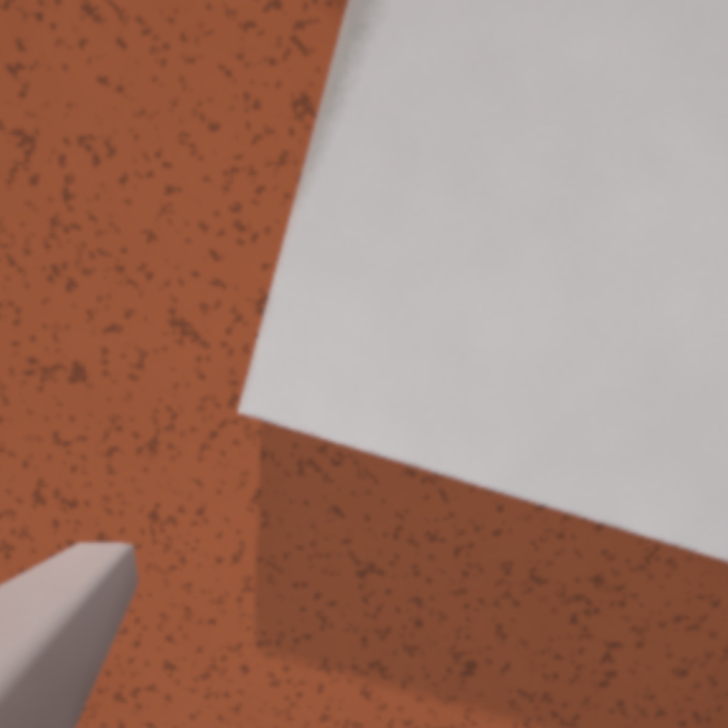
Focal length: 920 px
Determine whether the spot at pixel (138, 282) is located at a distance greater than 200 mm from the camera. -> No
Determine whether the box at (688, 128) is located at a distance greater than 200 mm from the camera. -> No
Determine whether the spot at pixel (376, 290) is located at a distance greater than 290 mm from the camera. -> No
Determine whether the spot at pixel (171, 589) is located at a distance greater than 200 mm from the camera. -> No
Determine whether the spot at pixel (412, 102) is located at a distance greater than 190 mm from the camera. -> No
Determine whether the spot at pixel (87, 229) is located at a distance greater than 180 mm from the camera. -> No
